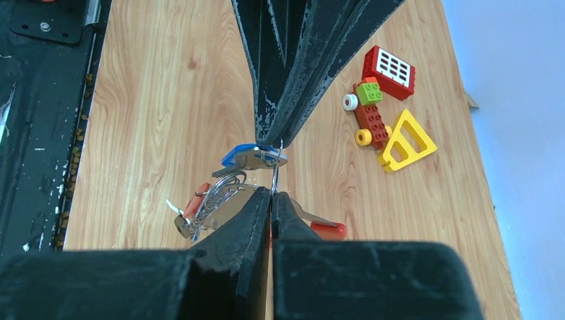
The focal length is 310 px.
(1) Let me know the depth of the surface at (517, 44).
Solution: It's 61.2 centimeters away.
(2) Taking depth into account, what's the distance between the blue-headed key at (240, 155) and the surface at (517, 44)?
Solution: It's about 71.2 centimeters.
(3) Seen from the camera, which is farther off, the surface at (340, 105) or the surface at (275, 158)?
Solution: The farther one is the surface at (340, 105).
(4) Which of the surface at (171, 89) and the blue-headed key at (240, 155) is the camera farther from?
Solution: That would be the surface at (171, 89).
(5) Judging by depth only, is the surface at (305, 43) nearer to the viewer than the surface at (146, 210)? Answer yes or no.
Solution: yes
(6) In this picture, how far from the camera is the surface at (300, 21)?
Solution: That's 11.4 centimeters.
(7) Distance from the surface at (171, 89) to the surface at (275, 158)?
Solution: Roughly 33.1 centimeters in a straight line.
